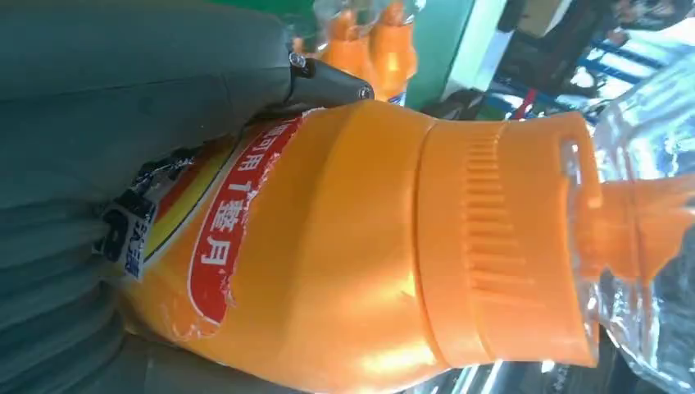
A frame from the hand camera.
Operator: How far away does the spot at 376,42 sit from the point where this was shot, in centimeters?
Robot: 38.6 cm
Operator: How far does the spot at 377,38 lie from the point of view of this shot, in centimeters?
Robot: 38.5 cm
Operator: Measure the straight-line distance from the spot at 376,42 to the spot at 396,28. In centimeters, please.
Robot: 2.6 cm
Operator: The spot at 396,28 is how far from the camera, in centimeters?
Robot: 38.3 cm
